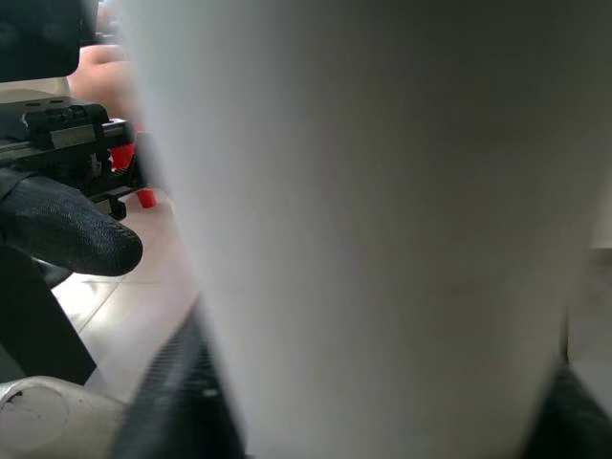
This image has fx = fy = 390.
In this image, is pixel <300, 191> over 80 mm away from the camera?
no

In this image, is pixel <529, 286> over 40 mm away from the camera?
yes

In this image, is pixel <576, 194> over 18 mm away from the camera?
yes

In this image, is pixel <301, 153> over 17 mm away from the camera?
yes

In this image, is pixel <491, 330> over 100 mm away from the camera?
no

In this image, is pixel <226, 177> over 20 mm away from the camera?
yes

